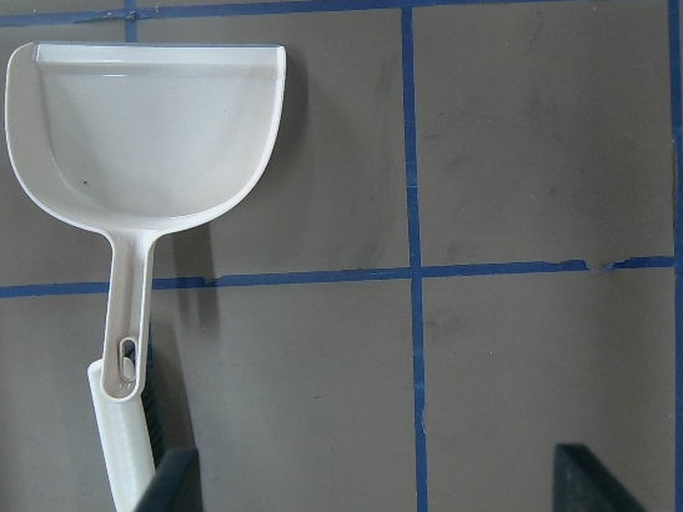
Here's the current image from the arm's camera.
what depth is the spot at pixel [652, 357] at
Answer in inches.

roughly 21 in

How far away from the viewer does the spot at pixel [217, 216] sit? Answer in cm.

roughly 51 cm

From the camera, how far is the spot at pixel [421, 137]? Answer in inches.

roughly 20 in

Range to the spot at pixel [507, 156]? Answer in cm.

roughly 51 cm

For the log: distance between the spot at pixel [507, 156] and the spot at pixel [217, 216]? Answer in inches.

roughly 10 in

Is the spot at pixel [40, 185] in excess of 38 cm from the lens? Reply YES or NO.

YES

